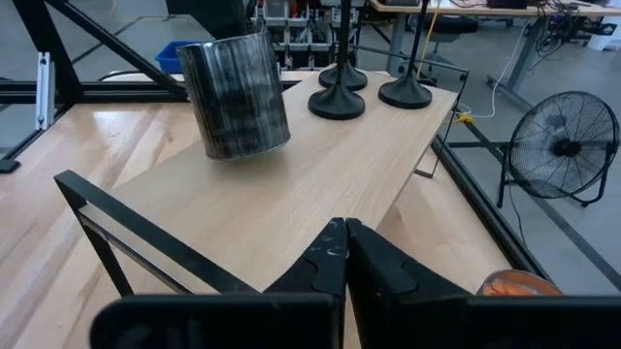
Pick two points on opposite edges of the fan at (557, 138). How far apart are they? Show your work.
Physical size: about 51.4 cm
Opposite edges: (557, 94), (557, 197)
Size in the image = 197 - 94 = 103 px
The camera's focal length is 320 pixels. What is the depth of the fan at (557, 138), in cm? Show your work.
Depth = focal length * physical size / size in the image = 320 * 51.4 / 103 = 159.7 cm
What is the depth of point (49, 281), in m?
0.355
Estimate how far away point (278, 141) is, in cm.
27.9
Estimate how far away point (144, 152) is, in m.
0.563
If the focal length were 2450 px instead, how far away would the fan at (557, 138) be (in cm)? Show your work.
Depth = focal length * physical size / size in the image = 2450 * 51.4 / 103 = 1222.6 cm
